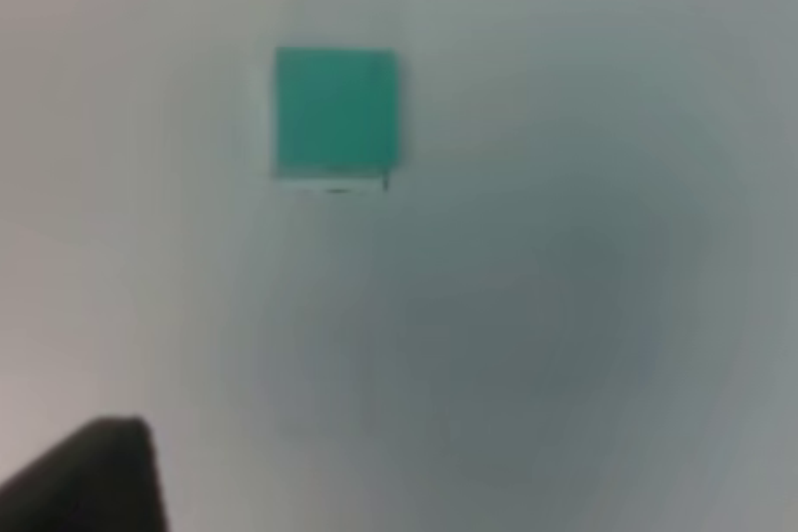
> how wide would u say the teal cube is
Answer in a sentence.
For the teal cube, the width is 43 mm.
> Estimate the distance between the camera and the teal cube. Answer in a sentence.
The distance from the camera to the teal cube is 357 mm.
